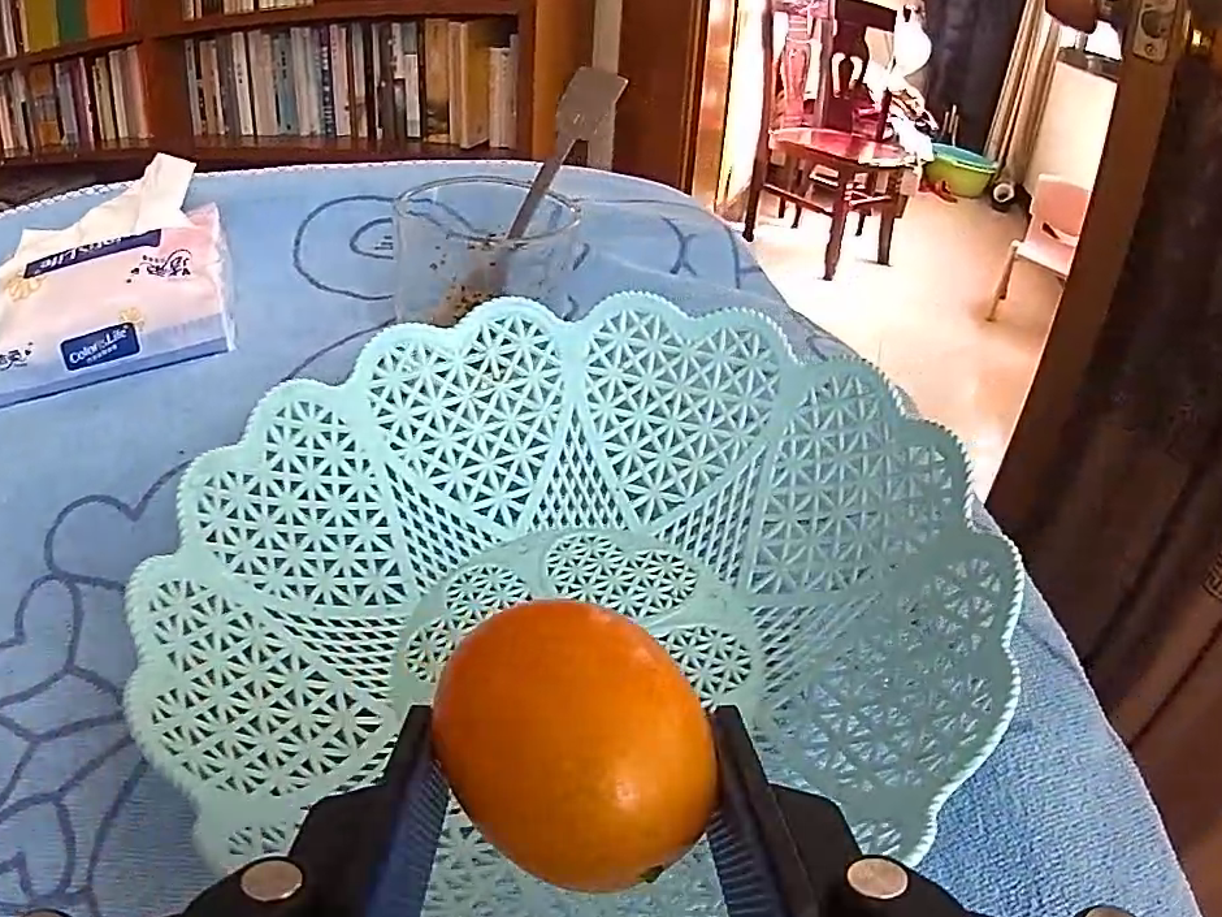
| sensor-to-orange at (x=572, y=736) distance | 9.9 cm |
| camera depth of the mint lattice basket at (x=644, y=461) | 25.9 cm |
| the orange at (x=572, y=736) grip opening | 3.5 cm |
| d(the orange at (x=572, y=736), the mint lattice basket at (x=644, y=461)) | 16.9 cm |
